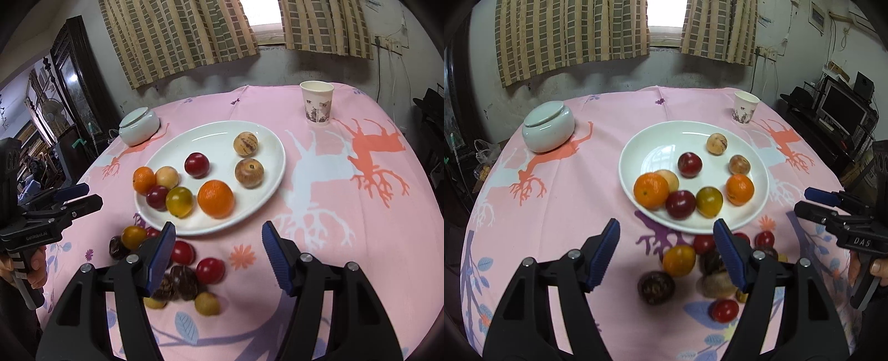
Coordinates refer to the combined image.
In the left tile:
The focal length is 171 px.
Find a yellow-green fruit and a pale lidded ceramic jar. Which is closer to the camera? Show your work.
Yellow-green fruit: pixel (179, 201), depth ≈ 22.0 cm
Pale lidded ceramic jar: pixel (139, 126), depth ≈ 44.5 cm
Depths: 22.0 < 44.5
Closer: yellow-green fruit
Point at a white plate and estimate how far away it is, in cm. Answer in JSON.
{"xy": [211, 136], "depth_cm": 35.3}
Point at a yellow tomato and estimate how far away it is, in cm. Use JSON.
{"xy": [134, 236], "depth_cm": 21.1}
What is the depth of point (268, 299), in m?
0.142
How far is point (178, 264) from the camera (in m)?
0.197
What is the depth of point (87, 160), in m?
1.506
